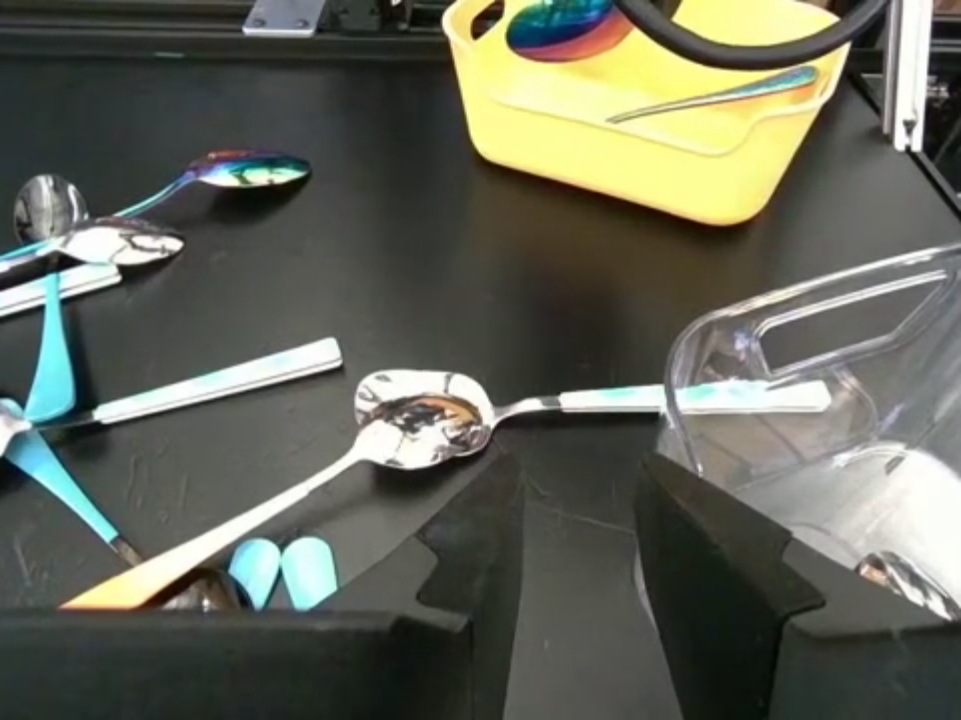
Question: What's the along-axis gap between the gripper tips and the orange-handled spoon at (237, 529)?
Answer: The orange-handled spoon at (237, 529): 9.8 centimetres.

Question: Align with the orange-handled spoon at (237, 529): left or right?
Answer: Left, as far as I can tell.

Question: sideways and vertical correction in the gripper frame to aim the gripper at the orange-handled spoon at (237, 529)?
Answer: Move 10.9 centimetres to the left and 7.7 centimetres down.

